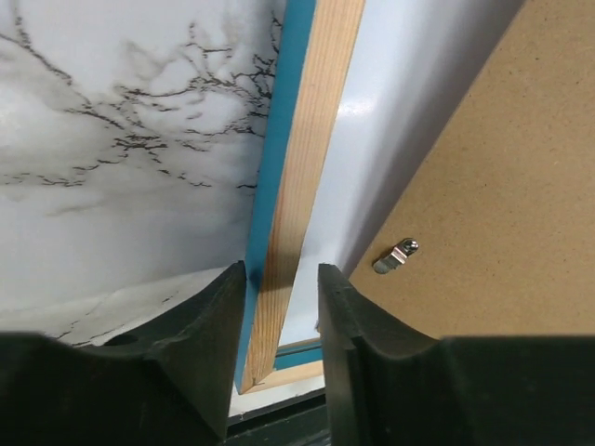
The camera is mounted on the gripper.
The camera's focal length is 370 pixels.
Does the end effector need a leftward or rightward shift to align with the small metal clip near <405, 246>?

Right

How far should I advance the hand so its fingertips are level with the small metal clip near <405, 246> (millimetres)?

About 17 mm

